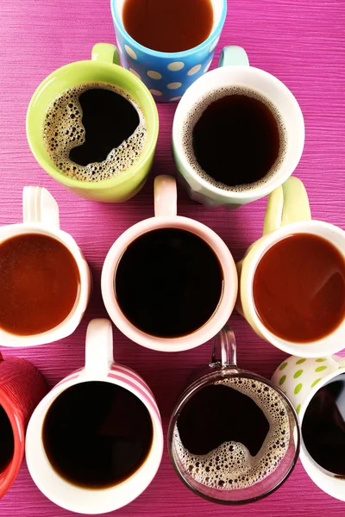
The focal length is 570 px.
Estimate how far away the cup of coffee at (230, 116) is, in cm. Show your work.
Edge pixels: (237, 46), (237, 207)
Physical size ≈ 11.4 cm
Apparent size = 207 − 46 = 161 px
Depth = focal length × physical size ÷ apparent size = 570 × 11.4 ÷ 161 = 40.4 cm
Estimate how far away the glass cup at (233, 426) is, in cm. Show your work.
Edge pixels: (188, 385), (275, 490)
Physical size ≈ 9.0 cm
Apparent size = √((275 − 188)² + (490 − 385)²) = 136 px
Depth = focal length × physical size ÷ apparent size = 570 × 9.0 ÷ 136 = 37.7 cm
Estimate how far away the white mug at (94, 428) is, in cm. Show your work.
Edge pixels: (96, 318), (96, 514)
Physical size ≈ 13.2 cm
Apparent size = 514 − 318 = 196 px
Depth = focal length × physical size ÷ apparent size = 570 × 13.2 ÷ 196 = 38.4 cm
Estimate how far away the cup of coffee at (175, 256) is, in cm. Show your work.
Edge pixels: (206, 226), (132, 341)
Physical size ≈ 9.6 cm
Apparent size = √((206 − 132)² + (341 − 226)²) = 137 px
Depth = focal length × physical size ÷ apparent size = 570 × 9.6 ÷ 137 = 39.9 cm
